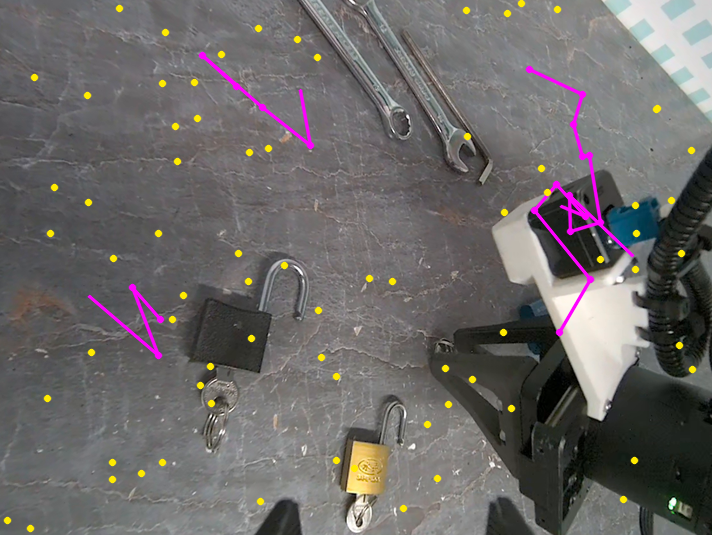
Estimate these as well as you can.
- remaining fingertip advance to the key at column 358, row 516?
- approx. 4 inches
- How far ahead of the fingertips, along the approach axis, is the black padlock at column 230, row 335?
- approx. 4 inches
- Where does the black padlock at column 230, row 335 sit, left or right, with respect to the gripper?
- left
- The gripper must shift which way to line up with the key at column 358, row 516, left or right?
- left
